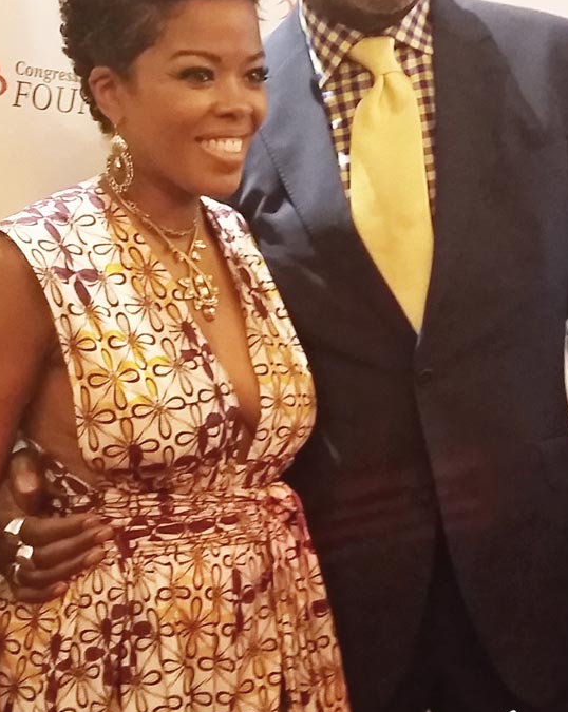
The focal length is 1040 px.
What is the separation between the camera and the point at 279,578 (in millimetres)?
1273

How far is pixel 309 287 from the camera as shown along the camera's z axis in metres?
1.34

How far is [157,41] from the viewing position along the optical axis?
1164 mm

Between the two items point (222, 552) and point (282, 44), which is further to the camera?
point (282, 44)

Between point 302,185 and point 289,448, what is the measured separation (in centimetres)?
34

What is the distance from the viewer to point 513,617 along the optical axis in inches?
53.0

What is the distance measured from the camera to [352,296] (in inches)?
51.6

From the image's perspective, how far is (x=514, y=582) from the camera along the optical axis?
53.1 inches

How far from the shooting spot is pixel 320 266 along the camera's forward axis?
1.33m

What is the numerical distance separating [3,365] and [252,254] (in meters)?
0.37

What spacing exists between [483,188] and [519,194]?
47 mm

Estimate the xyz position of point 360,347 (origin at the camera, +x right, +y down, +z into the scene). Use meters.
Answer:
(0.10, -0.01, 1.31)

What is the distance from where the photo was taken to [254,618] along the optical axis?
1.25 m

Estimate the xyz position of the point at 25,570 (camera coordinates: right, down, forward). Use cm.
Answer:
(-29, 24, 118)

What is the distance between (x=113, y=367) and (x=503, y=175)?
0.56 metres

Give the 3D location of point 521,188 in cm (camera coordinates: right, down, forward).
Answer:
(30, -21, 132)

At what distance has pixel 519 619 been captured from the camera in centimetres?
135

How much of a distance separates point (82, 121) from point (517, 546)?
3.00ft

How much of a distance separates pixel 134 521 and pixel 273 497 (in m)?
0.19

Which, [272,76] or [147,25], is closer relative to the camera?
[147,25]

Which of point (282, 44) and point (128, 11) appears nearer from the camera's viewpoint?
point (128, 11)
